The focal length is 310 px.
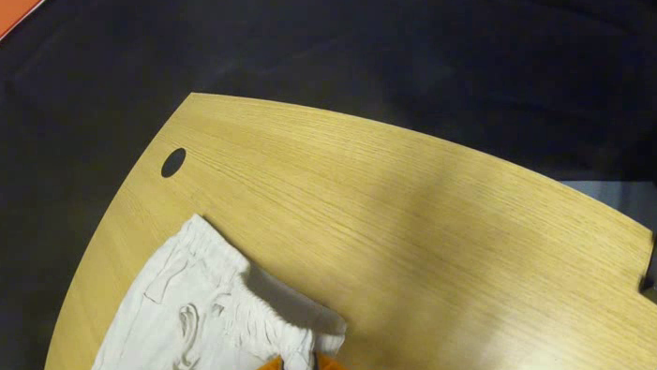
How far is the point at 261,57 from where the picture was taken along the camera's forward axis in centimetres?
40.9

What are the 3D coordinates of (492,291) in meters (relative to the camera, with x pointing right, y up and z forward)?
(0.103, -0.066, 0.159)

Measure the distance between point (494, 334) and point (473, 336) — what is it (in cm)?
1.3

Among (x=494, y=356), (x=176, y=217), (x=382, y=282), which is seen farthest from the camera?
(x=176, y=217)

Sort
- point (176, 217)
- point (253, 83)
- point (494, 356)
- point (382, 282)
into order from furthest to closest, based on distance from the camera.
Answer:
point (253, 83)
point (176, 217)
point (382, 282)
point (494, 356)

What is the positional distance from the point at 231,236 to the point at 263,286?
75 millimetres

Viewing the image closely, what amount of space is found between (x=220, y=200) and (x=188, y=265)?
0.08 m

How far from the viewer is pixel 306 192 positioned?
254 mm

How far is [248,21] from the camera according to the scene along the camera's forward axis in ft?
1.17

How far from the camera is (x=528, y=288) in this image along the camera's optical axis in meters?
0.15

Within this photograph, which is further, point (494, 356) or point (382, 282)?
point (382, 282)

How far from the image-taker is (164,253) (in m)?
0.27

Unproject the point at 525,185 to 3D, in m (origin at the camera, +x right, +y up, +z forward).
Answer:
(0.137, 0.008, 0.185)

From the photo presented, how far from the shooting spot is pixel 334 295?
0.643 ft

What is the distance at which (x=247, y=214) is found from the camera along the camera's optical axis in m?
0.27

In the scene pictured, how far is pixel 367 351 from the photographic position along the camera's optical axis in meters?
0.17

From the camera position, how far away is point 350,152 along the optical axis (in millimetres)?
259

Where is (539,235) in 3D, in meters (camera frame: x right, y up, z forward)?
(0.138, -0.026, 0.164)

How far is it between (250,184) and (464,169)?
0.19 metres

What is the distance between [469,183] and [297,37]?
34.7 cm

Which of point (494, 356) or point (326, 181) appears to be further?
point (326, 181)

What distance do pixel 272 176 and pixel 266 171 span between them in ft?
0.04

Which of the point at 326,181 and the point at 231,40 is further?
the point at 231,40
